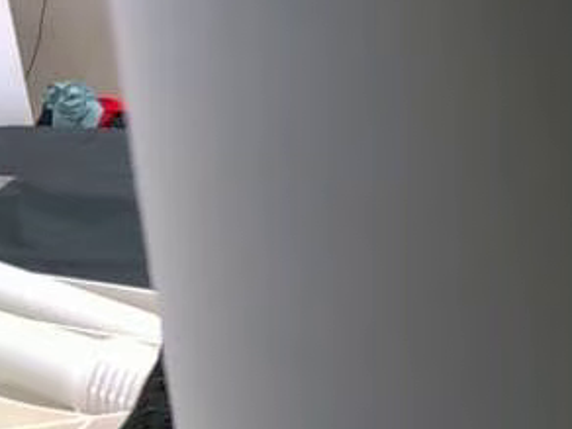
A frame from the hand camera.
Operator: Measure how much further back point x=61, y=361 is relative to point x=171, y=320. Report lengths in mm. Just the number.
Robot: 353
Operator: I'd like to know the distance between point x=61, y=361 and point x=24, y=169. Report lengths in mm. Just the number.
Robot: 470
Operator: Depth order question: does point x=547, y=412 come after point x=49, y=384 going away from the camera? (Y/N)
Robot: N
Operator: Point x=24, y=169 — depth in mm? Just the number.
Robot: 839
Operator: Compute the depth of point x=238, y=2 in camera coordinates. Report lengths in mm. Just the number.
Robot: 45
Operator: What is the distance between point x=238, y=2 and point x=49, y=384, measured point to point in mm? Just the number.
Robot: 388
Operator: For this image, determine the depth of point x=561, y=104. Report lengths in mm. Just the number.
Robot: 41
